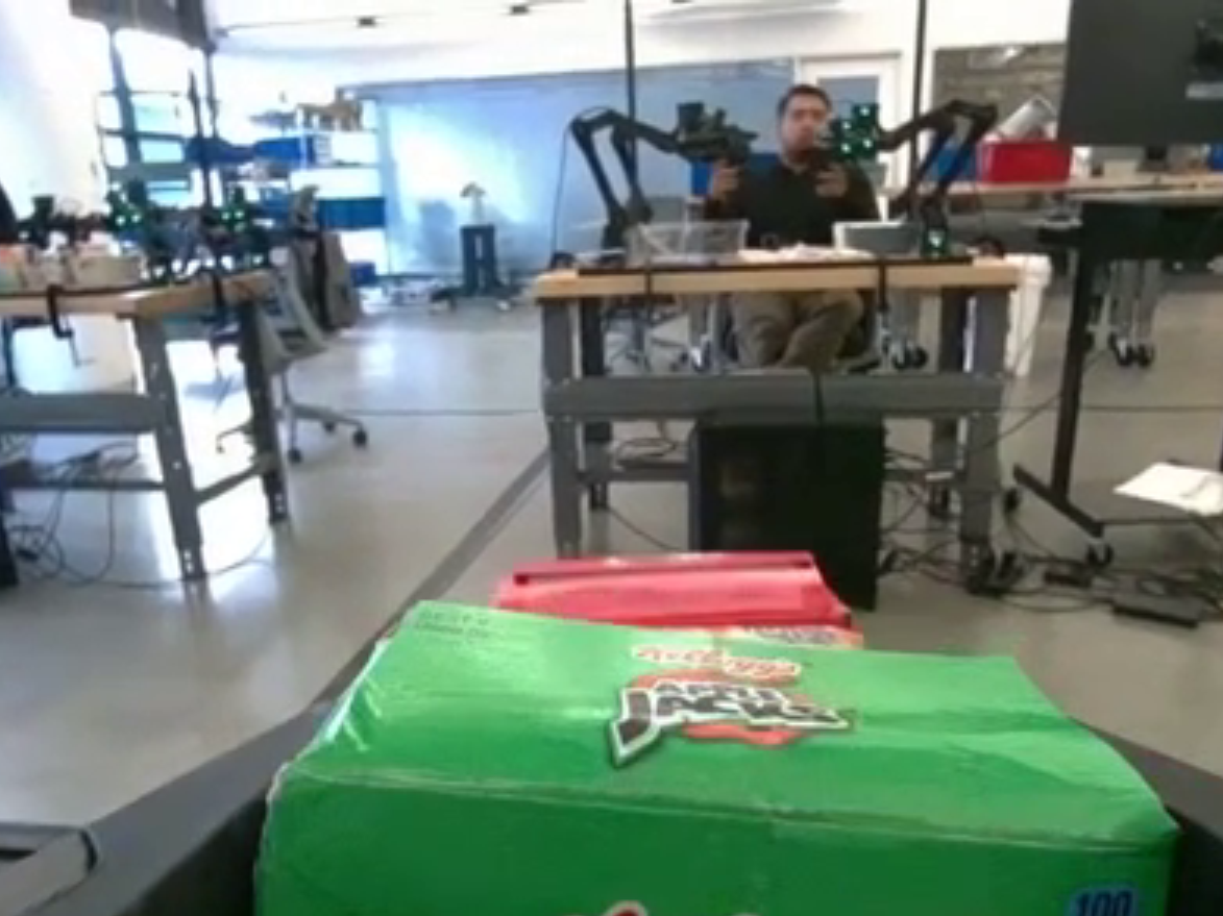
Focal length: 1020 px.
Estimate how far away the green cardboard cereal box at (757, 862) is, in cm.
7.8
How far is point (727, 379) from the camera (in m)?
2.745
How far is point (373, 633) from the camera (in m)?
2.642
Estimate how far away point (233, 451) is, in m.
3.605
